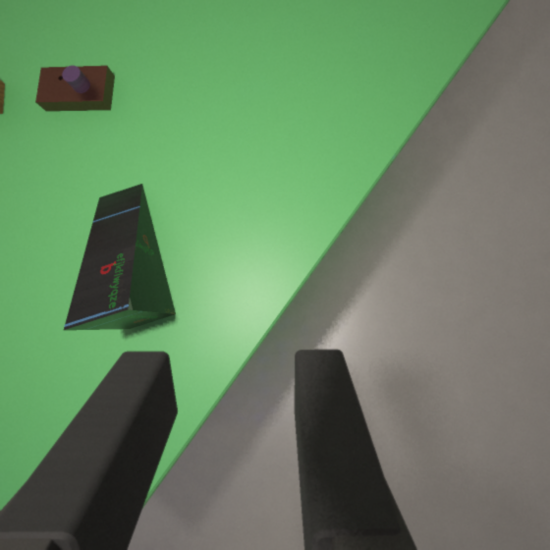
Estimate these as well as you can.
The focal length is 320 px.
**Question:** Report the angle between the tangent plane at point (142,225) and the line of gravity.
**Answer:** About 1°.

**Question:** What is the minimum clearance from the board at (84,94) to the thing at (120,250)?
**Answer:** About 3.5 inches.

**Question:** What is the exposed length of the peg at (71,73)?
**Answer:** About 0.6 inches.

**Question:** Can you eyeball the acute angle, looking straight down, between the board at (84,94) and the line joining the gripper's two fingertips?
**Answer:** About 2°.

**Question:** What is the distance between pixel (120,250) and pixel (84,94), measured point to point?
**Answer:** About 7.3 inches.

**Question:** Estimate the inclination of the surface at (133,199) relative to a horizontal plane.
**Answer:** About 32°.

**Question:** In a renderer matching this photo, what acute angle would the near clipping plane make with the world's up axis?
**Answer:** About 80°.

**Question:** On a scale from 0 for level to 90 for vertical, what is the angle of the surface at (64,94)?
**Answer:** About 0°.

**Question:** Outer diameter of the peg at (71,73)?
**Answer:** About 0.7 inches.

